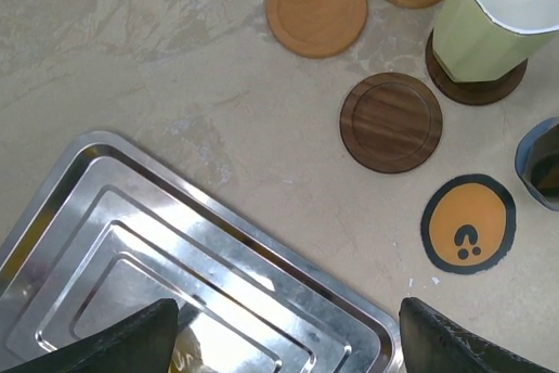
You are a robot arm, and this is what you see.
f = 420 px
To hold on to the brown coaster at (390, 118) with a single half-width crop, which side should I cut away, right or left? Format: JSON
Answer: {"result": "left"}
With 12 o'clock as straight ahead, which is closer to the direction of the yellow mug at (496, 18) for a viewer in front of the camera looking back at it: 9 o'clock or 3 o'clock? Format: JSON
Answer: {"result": "9 o'clock"}
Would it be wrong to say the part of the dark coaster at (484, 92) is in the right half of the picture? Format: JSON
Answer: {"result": "no"}
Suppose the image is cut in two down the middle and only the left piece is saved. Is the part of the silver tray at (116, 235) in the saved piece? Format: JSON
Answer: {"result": "yes"}
